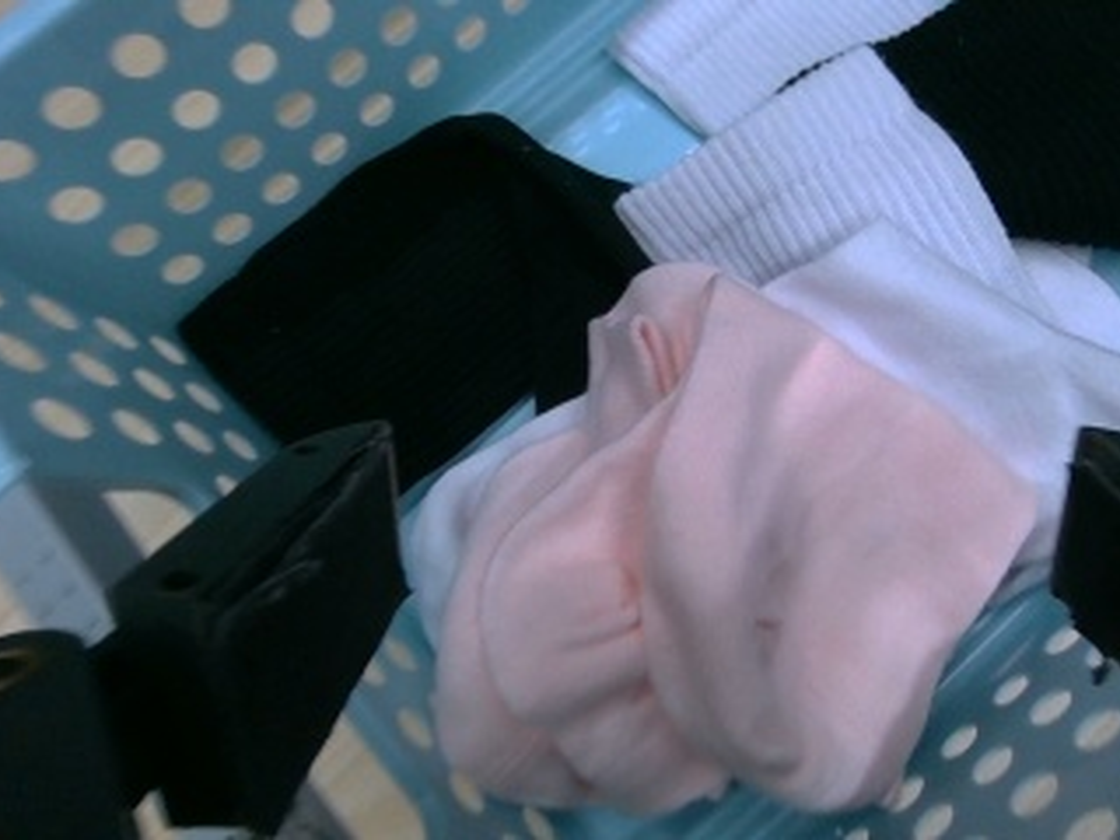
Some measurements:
how wide would u say the pink cloth at (743, 544) is
Reply in plain English.
The width across the pink cloth at (743, 544) works out to 97mm.
I'm curious how wide the black cloth at (404, 313) is. Reply in plain English.
To grasp the black cloth at (404, 313), the gripper must open about 98mm.
depth from camera for the pink cloth at (743, 544)
Reply in plain English.
From the lens, the pink cloth at (743, 544) is about 142mm away.
